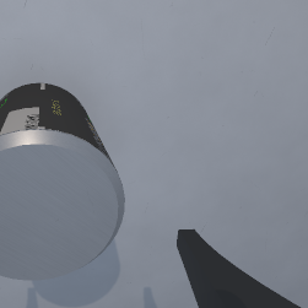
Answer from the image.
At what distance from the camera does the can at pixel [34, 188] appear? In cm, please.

9.9 cm

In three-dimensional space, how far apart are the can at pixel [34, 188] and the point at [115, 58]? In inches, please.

5.1 in

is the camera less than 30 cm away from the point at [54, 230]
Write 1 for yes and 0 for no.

1

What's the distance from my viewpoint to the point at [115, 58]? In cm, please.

19.7 cm

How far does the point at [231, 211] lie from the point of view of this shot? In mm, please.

300 mm

